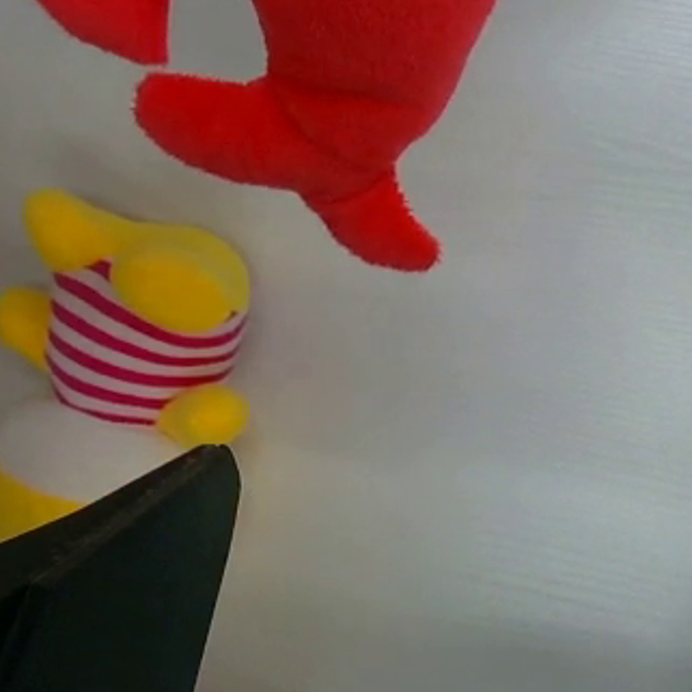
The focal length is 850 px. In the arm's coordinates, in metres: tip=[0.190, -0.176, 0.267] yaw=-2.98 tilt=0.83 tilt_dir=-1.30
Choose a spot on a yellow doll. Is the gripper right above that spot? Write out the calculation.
Yellow doll: pixel (113, 358)
Going straight down, the gripper lands at: (539, 373)
Error right in the picture ≈ -0.169 m
Error up in the picture ≈ 0.010 m
Picture right, in the arm's axes = (cos(yaw), sin(yaw)) = (cos(-2.98), sin(-2.98)) = (-0.987, -0.161)
Picture up, in the arm's axes = (-sin(yaw), cos(yaw)) = (0.161, -0.987)
Move = error right · picture right + error up · picture up = -0.169 · (-0.987, -0.161) + 0.010 · (0.161, -0.987) = (0.168, 0.017) m
New position = tip + move = (0.190, -0.176) + (0.168, 0.017) = (0.358, -0.159) m
Length of the move = √(0.168² + 0.017²) = 0.169 m
Lined up (within 0.02 m)? 0.169 ≥ 0.02, so no
